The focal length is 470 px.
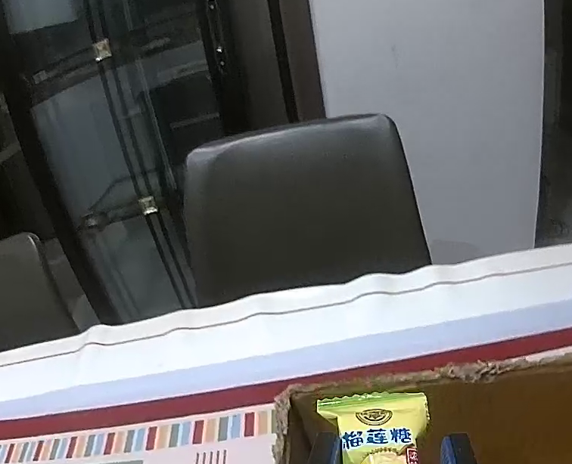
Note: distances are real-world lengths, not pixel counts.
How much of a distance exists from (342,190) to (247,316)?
0.32 m

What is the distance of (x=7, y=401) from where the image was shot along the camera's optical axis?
0.49m

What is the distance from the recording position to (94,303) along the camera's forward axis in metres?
1.60

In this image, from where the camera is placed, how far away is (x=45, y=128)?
1.33 meters

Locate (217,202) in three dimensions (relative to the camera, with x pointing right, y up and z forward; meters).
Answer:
(-0.116, 0.051, 0.786)

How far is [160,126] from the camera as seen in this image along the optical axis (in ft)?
4.38

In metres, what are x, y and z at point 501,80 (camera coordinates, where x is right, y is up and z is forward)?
(0.539, 0.428, 1.103)

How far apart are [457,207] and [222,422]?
3.540 feet

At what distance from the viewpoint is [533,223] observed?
1.29 m

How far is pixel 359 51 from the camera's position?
1.10m

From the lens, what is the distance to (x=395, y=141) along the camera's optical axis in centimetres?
74.0

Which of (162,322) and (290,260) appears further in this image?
(290,260)

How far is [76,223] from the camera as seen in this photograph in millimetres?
1488

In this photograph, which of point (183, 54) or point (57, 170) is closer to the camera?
point (183, 54)

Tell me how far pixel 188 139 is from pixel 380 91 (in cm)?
57.0

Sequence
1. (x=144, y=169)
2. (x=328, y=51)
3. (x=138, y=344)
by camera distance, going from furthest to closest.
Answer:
(x=144, y=169) → (x=328, y=51) → (x=138, y=344)

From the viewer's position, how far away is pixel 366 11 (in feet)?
3.44

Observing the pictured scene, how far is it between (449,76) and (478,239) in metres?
0.52

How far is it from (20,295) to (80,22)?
35.06 inches

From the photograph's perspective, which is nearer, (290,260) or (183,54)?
(290,260)

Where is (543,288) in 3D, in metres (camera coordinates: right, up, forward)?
(0.276, -0.054, 0.445)

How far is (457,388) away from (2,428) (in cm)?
52.6

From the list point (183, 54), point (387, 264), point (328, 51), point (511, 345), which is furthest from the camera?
point (183, 54)
